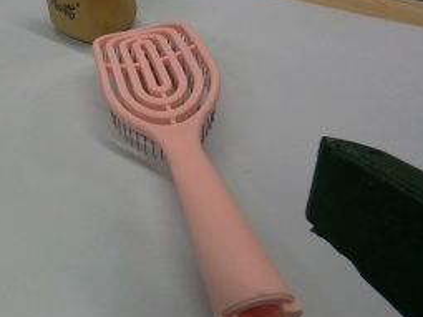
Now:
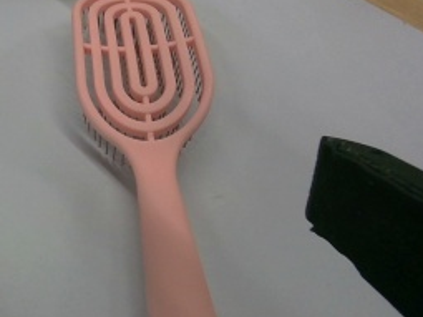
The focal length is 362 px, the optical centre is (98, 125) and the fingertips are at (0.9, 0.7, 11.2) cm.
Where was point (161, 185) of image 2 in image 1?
[190, 154]
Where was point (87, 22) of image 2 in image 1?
[105, 51]
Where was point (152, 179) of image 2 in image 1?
[181, 154]
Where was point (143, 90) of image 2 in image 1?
[160, 88]
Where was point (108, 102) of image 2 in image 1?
[132, 101]
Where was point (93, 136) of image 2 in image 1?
[125, 138]
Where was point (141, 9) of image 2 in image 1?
[149, 37]
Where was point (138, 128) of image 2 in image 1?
[161, 116]
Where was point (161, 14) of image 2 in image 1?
[166, 38]
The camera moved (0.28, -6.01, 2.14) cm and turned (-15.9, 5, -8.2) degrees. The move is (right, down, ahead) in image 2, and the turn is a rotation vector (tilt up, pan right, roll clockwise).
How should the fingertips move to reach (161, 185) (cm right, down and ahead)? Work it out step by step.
Same point in image 1: (190, 154)
Lens distortion: small
Corrected for the turn = (190, 154) rotated by (15.9, -5, 8.2) degrees = (160, 64)
Disparity in y = 64 - 185 = -121 px
Pixels from centre = 64 - 125 = -61 px
Depth = (focal length × move down - pixels from centre × move ahead) / disparity = (362 × (-6.01) - (-61) × 2.14) / (-121) = (-2175.62 - (-130.54)) / (-121) = -2045.08 / (-121) = 16.9 cm
Right of the camera = (x - centre x) × depth / focal length = (161 - 98) × 16.9 / 362 = 2.9 cm
Down from the camera = (y - centre y) × depth / focal length = (185 - 125) × 16.9 / 362 = 2.8 cm
From the fingertips = (right, down, depth) - fingertips = (2.9, 2.8, 16.9) - (0.9, 0.7, 11.2) = (2.0, 2.1, 5.7) cm
Between the fingers? no
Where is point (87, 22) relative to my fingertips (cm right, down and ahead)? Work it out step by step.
Same point in image 1: (105, 51)
Lens distortion: small
Corrected for the turn = (105, 51) rotated by (15.9, -5, 8.2) degrees = (92, -63)
Disparity in y = -63 - 22 = -85 px
Pixels from centre = -63 - 125 = -188 px
Depth = (focal length × move down - pixels from centre × move ahead) / disparity = (362 × (-6.01) - (-188) × 2.14) / (-85) = (-2175.62 - (-402.32)) / (-85) = -1773.3 / (-85) = 20.9 cm
Right of the camera = (x - centre x) × depth / focal length = (87 - 98) × 20.9 / 362 = -0.6 cm
Down from the camera = (y - centre y) × depth / focal length = (22 - 125) × 20.9 / 362 = -5.9 cm
From the fingertips = (right, down, depth) - fingertips = (-0.6, -5.9, 20.9) - (0.9, 0.7, 11.2) = (-1.5, -6.6, 9.7) cm
Between the fingers? no
